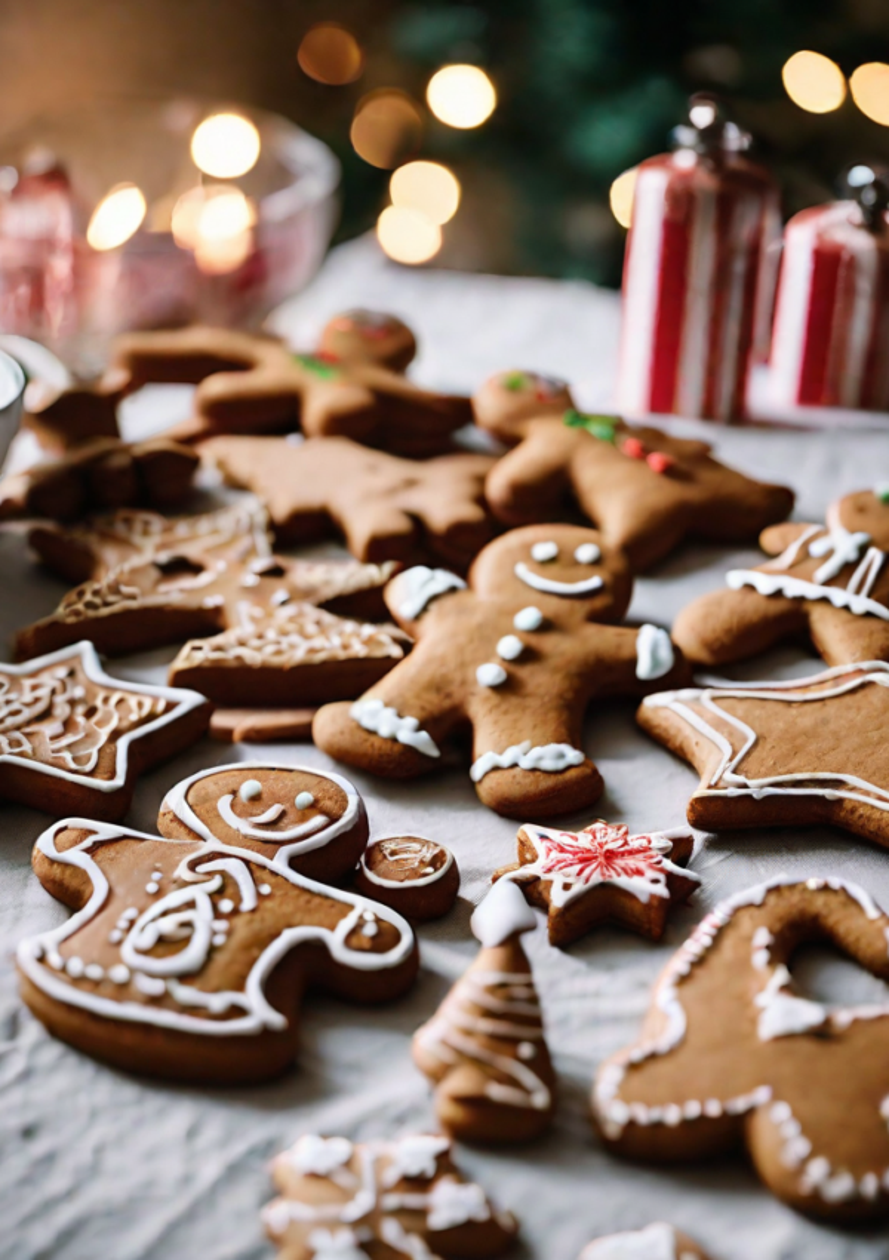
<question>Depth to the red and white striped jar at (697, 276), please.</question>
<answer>62.1 centimetres</answer>
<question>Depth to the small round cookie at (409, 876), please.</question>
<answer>43.9 centimetres</answer>
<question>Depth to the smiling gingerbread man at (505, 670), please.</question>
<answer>49.2 centimetres</answer>
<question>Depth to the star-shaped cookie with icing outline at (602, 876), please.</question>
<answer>43.3 centimetres</answer>
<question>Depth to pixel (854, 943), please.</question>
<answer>42.2 centimetres</answer>
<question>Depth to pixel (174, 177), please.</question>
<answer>76.8 centimetres</answer>
